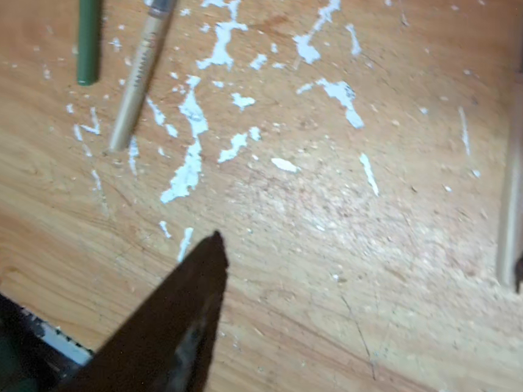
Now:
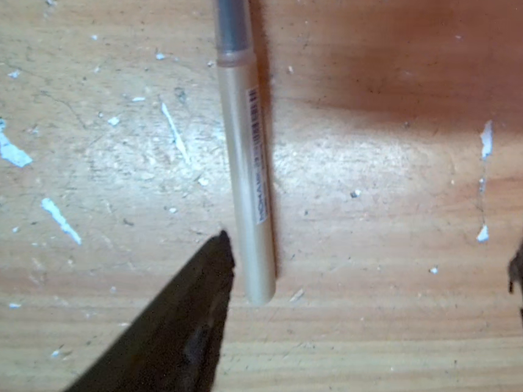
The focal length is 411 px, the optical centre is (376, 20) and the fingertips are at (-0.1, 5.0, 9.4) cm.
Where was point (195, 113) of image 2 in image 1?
[481, 118]
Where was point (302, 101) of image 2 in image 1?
out of view
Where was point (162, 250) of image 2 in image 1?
[431, 218]
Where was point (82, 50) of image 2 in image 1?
[416, 57]
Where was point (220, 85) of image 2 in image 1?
[507, 101]
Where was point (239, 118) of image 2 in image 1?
out of view
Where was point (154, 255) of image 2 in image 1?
[424, 221]
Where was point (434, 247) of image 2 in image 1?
out of view
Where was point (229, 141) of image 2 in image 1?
[510, 143]
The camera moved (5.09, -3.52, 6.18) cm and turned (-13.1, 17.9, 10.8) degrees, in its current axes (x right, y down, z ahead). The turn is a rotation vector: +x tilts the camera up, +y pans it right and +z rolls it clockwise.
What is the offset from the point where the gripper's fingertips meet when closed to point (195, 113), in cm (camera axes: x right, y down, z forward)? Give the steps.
In image 1: (481, 118)
Lens distortion: small
With the camera's turn undone = (481, 118) rotated by (13.1, -17.9, -10.8) degrees = (357, 12)
Shift in x = 357 - 195 = 162 px
Pixels from centre = 357 - 376 = -19 px
Depth = (focal length · move right - pixels from centre · move ahead) / shift = (411 · 5.09 - (-19) · 6.18) / 162 = (2091.99 - (-117.42)) / 162 = 2209.41 / 162 = 13.6 cm
Right of the camera ≈ -6.0 cm
Down from the camera ≈ 2.9 cm
From the fingertips = (right, down, depth) - fingertips = (-6.0, 2.9, 13.6) - (-0.1, 5.0, 9.4) = (-5.9, -2.1, 4.2) cm
If I closed now, would that point be between the fingertips? no
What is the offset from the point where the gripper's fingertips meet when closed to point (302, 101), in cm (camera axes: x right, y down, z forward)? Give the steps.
In image 1: out of view, so can't triangulate
Estimated depth ≈ 13.7 cm
Right of the camera ≈ -2.5 cm
Down from the camera ≈ 2.5 cm
From the fingertips = (right, down, depth) - fingertips = (-2.5, 2.5, 13.7) - (-0.1, 5.0, 9.4) = (-2.4, -2.5, 4.3) cm
If I closed now, would that point be between the fingertips? no
